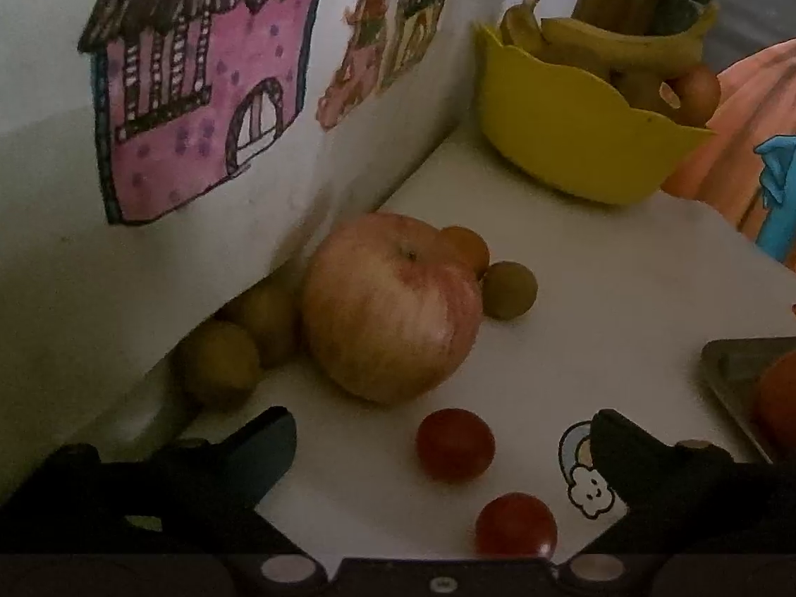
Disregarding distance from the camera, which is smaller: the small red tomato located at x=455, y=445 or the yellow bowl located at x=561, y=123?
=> The small red tomato.
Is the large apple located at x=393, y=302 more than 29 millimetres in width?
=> Yes.
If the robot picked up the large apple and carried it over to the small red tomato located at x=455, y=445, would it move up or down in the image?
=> Down.
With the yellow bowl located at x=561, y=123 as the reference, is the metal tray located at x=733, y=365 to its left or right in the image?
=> Right.
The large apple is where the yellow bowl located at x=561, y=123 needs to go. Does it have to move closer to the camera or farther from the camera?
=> Closer.
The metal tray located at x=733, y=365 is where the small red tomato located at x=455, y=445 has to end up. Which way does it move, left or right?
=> Right.
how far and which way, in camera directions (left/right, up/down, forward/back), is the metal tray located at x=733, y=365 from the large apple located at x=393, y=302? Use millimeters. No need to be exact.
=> Right by 189 millimetres, down by 41 millimetres, forward by 120 millimetres.
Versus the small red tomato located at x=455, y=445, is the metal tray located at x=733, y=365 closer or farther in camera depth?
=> Farther.
